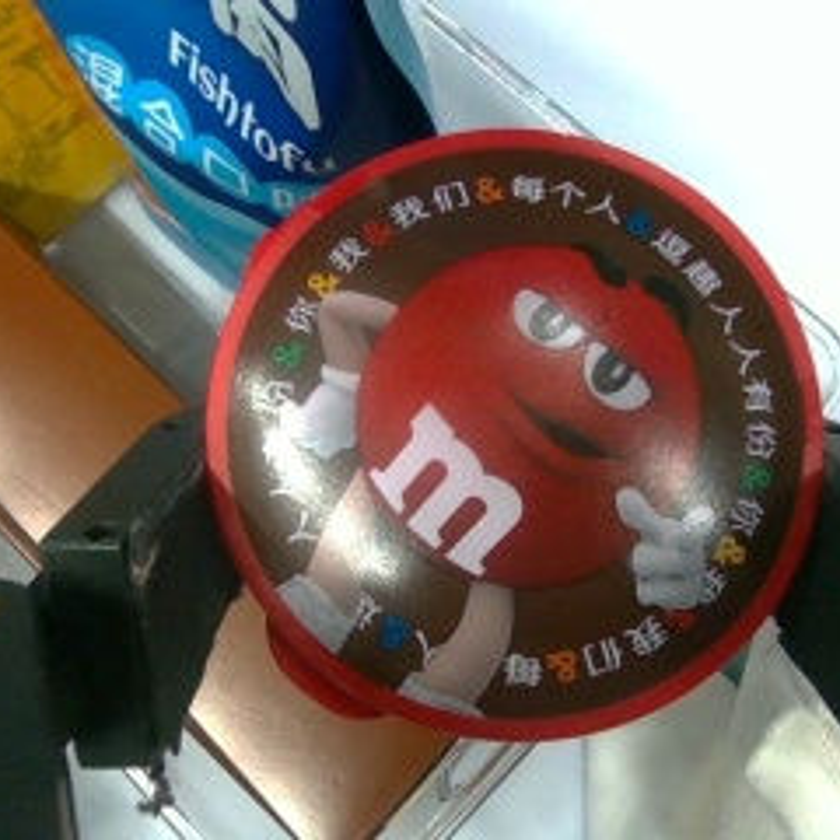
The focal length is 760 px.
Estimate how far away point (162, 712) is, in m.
0.073
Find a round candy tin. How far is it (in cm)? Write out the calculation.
Position in the image: (516, 425)
Endpoints: (211, 434), (820, 434)
Size in the image = 820 - 211 = 609 px
Real size ≈ 6.7 cm
Depth = focal length · real size / size in the image = 760 · 6.7 / 609 = 8.4 cm
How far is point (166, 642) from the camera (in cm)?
7.4
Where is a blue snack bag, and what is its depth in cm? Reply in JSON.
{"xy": [253, 92], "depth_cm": 11.2}
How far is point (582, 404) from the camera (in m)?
0.083
